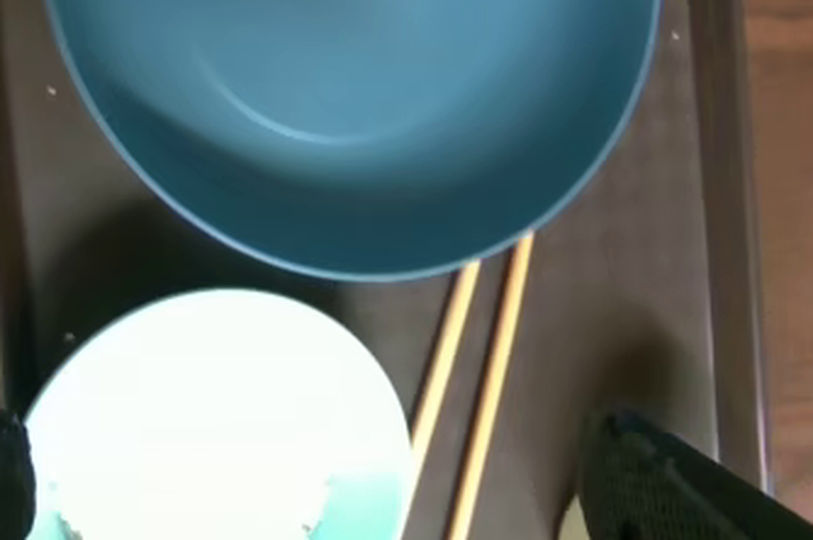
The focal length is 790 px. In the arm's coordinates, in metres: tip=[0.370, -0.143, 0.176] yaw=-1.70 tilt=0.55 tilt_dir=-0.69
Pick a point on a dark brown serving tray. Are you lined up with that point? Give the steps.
Dark brown serving tray: at (638, 336)
Spot straight below the gripper: (129, 270)
Offset right in the image ≈ 0.209 m
Offset up in the image ≈ -0.033 m
Image right, in the arm's axes = (cos(yaw), sin(yaw)) = (cos(-1.70), sin(-1.70)) = (-0.129, -0.992)
Image up, in the arm's axes = (-sin(yaw), cos(yaw)) = (0.992, -0.129)
Move = offset right × image right + offset up × image up = 0.209 × (-0.129, -0.992) + (-0.033) × (0.992, -0.129) = (-0.060, -0.203) m
New position = tip + move = (0.370, -0.143) + (-0.060, -0.203) = (0.310, -0.346) m
Length of the move = √((-0.060)² + (-0.203)²) = 0.212 m
Lined up (within 0.02 m)? 0.212 ≥ 0.02, so no
